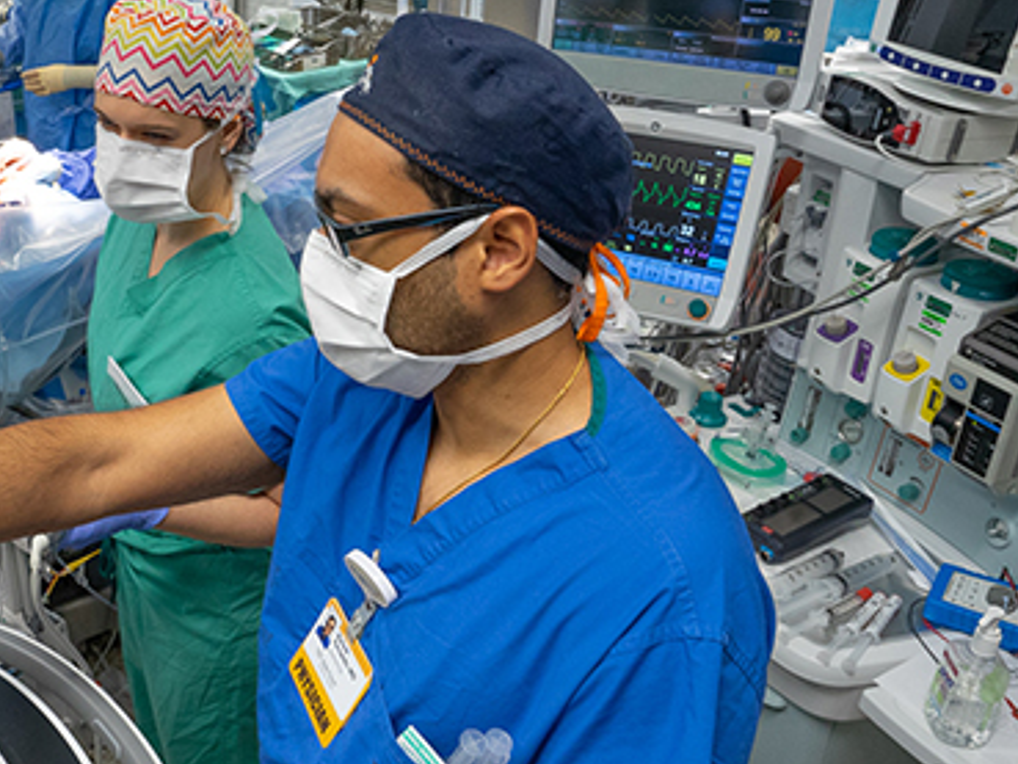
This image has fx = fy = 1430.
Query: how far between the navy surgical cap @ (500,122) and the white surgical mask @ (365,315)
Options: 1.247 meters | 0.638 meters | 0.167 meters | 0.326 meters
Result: 0.167 meters
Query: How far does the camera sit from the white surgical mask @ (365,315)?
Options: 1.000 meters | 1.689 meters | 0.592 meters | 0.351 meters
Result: 1.000 meters
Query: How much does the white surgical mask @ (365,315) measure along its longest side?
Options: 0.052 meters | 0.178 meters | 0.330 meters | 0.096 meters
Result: 0.178 meters
